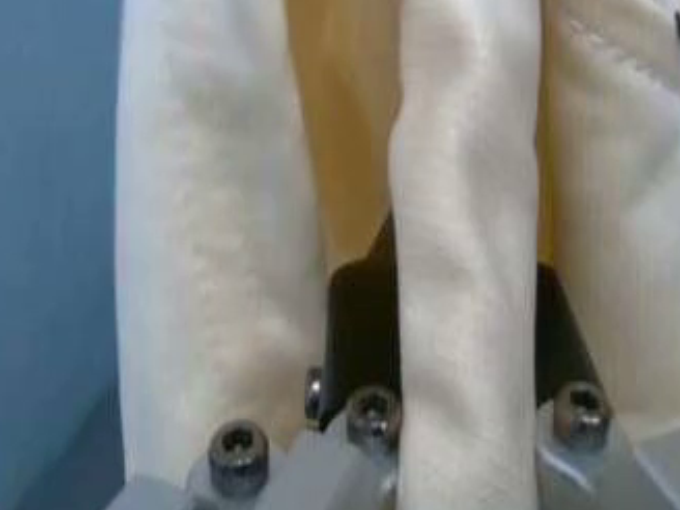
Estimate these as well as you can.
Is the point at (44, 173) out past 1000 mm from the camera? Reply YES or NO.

NO.

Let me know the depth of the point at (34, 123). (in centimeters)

49 cm.

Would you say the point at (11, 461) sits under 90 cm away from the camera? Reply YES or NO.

YES.

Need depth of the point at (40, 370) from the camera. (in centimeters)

53 cm.

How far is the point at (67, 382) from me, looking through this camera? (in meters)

0.56 m.

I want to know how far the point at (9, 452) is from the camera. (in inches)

21 in.

